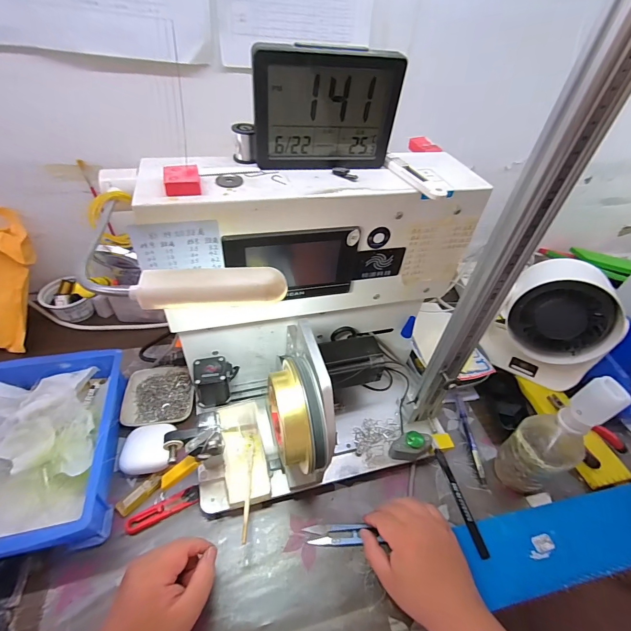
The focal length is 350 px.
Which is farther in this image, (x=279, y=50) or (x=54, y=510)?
(x=54, y=510)

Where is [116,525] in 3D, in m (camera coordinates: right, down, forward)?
(-0.242, 0.255, 0.420)

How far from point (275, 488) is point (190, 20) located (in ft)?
2.004

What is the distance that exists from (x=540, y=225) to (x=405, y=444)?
312 millimetres

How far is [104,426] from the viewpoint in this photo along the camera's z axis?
1.423 feet

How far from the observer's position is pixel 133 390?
1.761 ft

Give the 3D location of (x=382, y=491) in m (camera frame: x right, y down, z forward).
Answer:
(0.091, 0.239, 0.469)

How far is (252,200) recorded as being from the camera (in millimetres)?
303

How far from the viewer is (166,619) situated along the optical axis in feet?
1.021

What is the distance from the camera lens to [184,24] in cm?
44.4

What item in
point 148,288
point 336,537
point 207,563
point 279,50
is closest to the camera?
point 148,288

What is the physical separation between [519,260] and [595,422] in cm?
19.8

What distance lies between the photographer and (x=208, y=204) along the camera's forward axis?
0.969ft

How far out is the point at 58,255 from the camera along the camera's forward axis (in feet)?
2.112

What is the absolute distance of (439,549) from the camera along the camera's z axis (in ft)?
1.158

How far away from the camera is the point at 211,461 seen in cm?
44.4

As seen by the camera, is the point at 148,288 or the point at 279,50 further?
the point at 279,50

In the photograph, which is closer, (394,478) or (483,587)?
(483,587)

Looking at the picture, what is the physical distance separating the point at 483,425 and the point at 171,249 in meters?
0.524

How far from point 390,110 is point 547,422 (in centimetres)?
40.1

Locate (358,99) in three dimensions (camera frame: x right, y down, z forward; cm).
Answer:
(4.0, -20.0, 31.9)

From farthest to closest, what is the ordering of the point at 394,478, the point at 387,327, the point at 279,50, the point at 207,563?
the point at 387,327, the point at 394,478, the point at 207,563, the point at 279,50

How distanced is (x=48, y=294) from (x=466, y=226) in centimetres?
70.1
